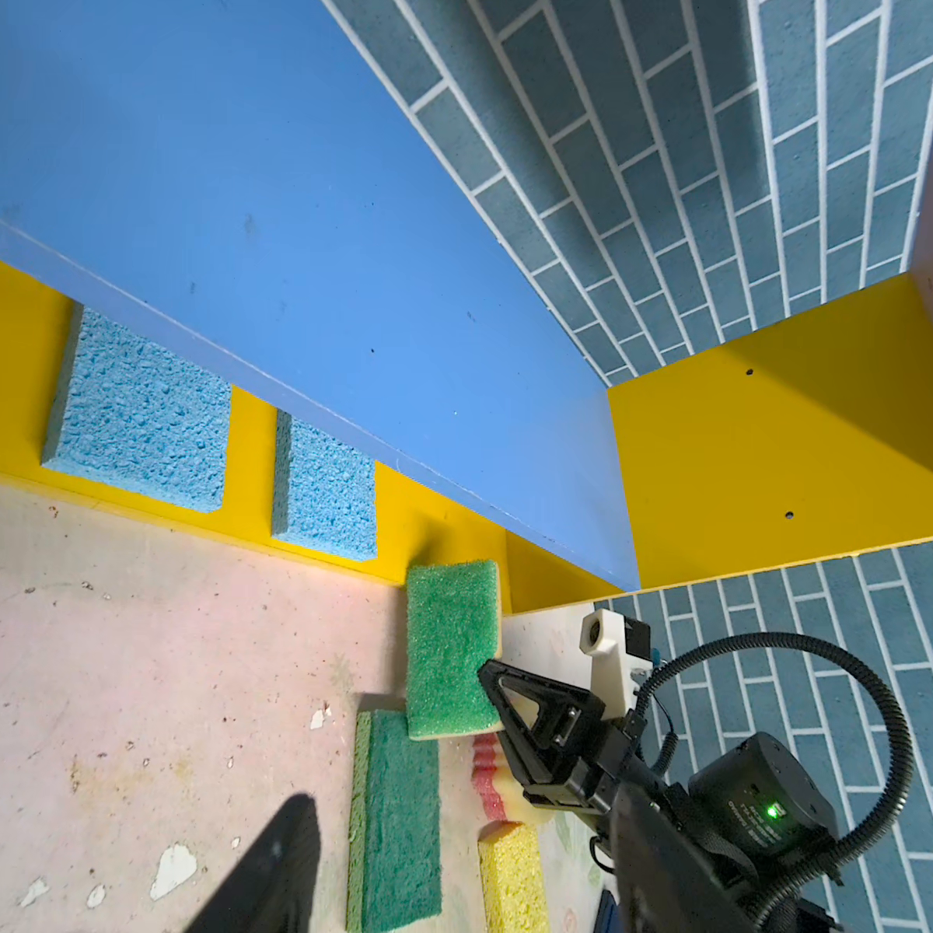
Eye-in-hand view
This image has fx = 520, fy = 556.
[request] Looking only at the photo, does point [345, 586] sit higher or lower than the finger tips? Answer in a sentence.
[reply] In the photo, point [345, 586] appears higher than the finger tips.
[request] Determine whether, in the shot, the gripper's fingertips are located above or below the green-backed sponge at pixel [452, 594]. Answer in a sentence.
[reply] The gripper's fingertips appear below the green-backed sponge at pixel [452, 594] in the shot.
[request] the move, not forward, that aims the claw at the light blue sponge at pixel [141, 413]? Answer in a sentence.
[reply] Slide 150 mm left and 14 mm up.
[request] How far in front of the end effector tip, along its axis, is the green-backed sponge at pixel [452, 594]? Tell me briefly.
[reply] Still 255 mm.
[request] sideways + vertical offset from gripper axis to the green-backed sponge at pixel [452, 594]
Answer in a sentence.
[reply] Shift 3 mm left and 136 mm down.
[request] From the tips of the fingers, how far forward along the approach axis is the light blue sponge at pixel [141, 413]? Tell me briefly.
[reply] Roughly 184 mm ahead of the tips.
